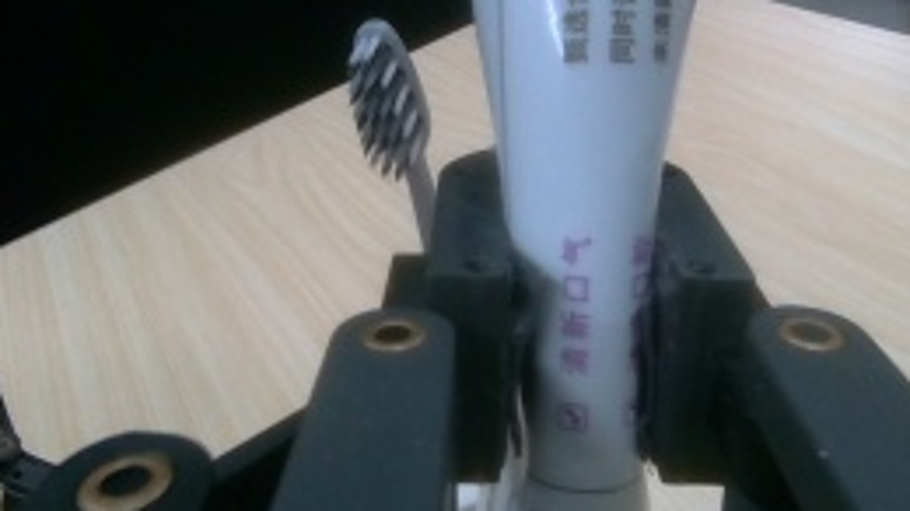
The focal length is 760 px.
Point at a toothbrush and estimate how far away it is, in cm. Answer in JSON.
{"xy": [390, 113], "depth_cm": 14.9}
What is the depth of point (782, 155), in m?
0.390
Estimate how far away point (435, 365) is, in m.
0.066
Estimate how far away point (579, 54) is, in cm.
7.3
